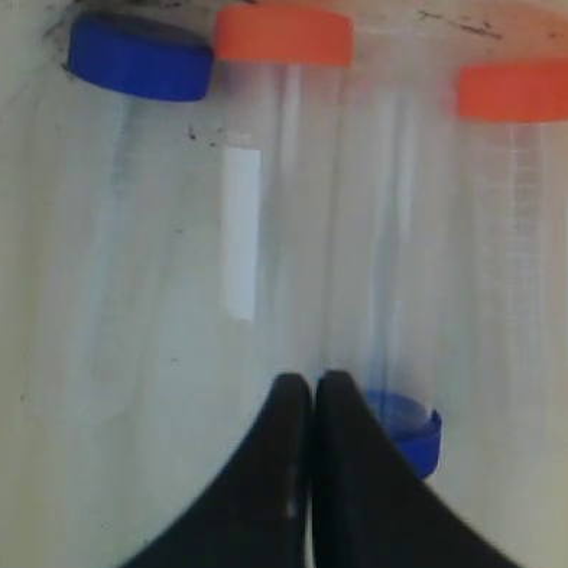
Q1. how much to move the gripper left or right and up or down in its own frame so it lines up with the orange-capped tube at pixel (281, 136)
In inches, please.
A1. Left 0.3 in and up 1.2 in

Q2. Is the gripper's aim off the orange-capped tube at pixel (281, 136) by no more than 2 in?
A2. Yes

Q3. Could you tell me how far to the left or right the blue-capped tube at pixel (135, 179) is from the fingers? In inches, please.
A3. Left 2.0 in

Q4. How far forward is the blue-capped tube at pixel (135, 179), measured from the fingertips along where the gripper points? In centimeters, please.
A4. 9.1 cm

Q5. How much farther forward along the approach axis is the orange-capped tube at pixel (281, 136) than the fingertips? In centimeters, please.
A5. 9.2 cm

